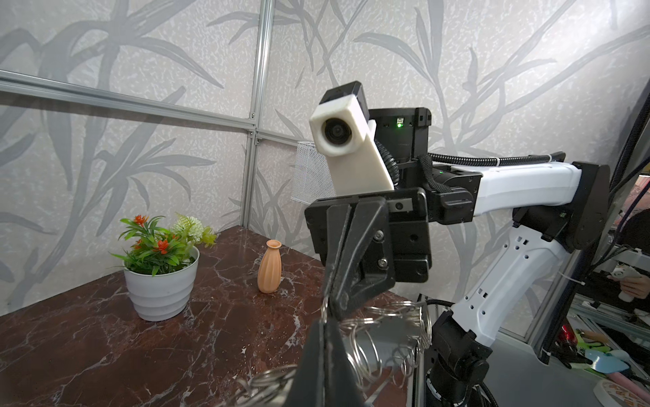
### what depth is pixel (425,96) at
Answer in m. Just the number.
0.658

### what depth is pixel (317,131) at
Answer in m. Just the number.
0.168

### what depth is pixel (298,367) at
Answer in m. Just the number.
0.069

### what depth is pixel (158,311) at
Answer in m. Just the number.
0.454

